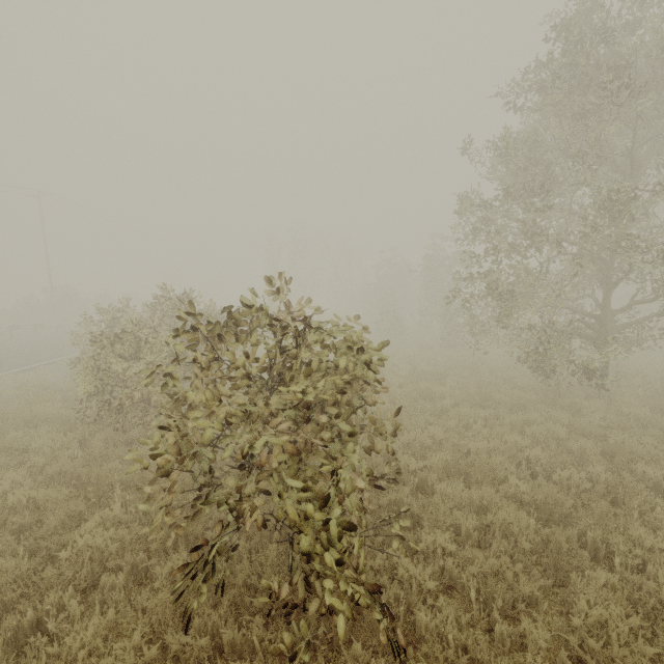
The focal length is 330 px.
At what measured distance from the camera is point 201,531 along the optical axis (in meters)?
4.84

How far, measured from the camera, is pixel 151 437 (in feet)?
13.9

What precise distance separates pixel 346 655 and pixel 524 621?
1977 millimetres

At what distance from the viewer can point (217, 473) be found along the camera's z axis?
561cm

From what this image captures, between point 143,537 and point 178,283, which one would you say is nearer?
point 143,537

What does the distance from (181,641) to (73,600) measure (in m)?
1.43

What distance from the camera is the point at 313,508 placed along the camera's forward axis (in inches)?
108

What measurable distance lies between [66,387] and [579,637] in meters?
13.6

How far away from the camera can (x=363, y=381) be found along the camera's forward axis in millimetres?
4570

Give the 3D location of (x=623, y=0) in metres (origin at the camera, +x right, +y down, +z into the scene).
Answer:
(7.17, -8.17, 8.18)

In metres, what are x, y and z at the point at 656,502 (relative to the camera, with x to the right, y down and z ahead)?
(5.60, 2.95, 5.73)

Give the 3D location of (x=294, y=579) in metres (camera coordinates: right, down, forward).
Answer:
(-0.36, 2.38, 3.20)

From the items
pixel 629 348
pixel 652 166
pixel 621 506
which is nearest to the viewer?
pixel 621 506

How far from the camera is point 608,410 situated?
9656mm

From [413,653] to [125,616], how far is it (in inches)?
131

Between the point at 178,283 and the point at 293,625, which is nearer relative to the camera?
the point at 293,625

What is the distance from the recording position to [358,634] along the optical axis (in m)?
3.73

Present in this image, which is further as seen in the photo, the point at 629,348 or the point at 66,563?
the point at 629,348

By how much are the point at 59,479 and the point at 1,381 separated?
9873 mm

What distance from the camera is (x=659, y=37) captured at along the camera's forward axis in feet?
24.6

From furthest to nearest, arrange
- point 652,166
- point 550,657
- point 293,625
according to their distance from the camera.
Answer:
1. point 652,166
2. point 550,657
3. point 293,625
